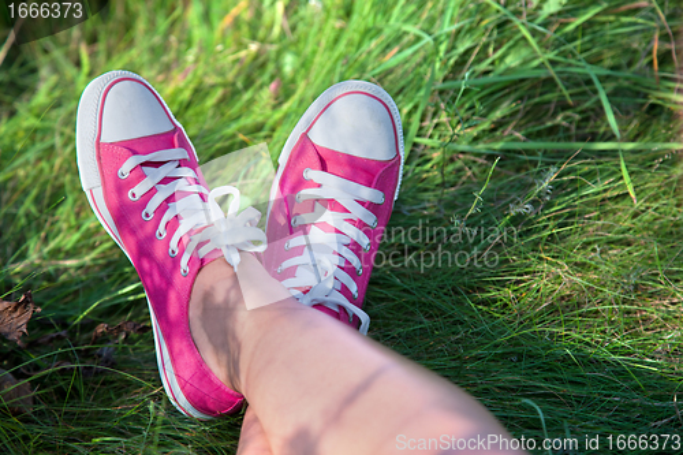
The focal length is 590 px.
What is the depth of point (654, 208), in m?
0.42
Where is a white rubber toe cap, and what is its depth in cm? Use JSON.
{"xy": [357, 127], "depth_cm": 43.5}
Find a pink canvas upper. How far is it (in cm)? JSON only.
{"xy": [163, 264], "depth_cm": 39.5}
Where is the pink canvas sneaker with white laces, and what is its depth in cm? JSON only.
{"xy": [159, 222], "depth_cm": 41.4}
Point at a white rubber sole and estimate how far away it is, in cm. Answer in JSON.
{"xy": [107, 219], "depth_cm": 42.8}
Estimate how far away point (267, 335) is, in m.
0.31
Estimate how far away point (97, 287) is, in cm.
44.5
